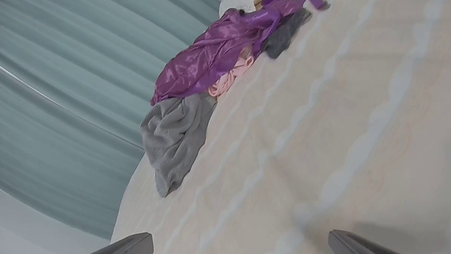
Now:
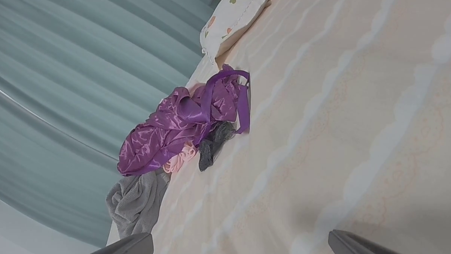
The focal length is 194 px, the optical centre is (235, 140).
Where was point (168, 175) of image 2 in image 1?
[214, 97]
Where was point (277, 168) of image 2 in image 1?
out of view
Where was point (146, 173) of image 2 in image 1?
[190, 96]
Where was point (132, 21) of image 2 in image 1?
out of view
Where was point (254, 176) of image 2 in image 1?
[356, 14]
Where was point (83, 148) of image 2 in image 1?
[90, 128]
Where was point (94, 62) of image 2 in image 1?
[106, 37]
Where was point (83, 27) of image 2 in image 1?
[97, 2]
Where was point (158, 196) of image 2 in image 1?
[204, 118]
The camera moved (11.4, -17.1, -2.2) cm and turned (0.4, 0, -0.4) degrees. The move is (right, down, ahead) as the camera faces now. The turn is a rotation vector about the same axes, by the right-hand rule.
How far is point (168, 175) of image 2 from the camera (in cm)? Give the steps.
Match in image 1: (214, 97)
Lens distortion: small
Without the rotation = (214, 97) rotated by (-0.4, 0, 0.4) degrees = (214, 98)
Disparity in y = 98 - 175 = -77 px
Pixels from centre = 98 - 140 = -42 px
Depth = (focal length · move down - pixels from centre · move ahead) / disparity = (194 · (-17.1) - (-42) · (-2.2)) / (-77) = (-3317.4 - 92.4) / (-77) = -3409.8 / (-77) = 44.3 cm
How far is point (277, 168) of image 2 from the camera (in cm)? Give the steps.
Match in image 1: out of view, so can't triangulate
Estimated depth ≈ 16.9 cm
